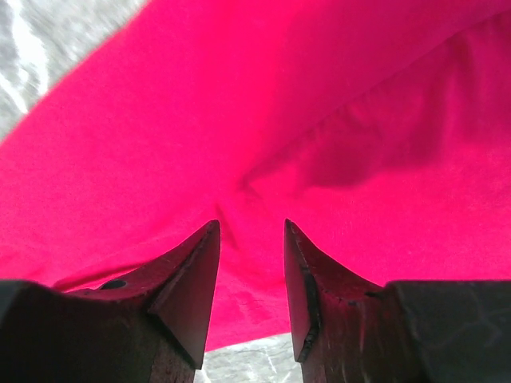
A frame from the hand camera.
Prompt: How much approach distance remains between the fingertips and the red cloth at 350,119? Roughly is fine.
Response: 3 cm

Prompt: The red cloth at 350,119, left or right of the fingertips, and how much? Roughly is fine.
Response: Right 4 cm

